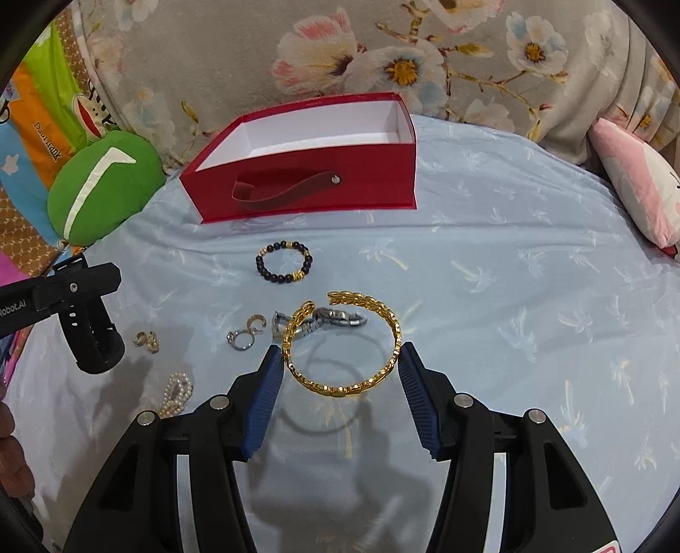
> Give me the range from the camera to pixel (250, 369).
19.1 cm
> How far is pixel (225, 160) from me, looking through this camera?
41.1 cm
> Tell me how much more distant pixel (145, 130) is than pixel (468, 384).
29.6 cm
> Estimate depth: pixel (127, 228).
41.7 cm
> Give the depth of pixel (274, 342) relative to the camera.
20.7 cm
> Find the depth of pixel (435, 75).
38.0 cm
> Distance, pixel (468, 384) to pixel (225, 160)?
49.4 cm
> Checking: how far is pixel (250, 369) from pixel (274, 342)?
3.0 cm
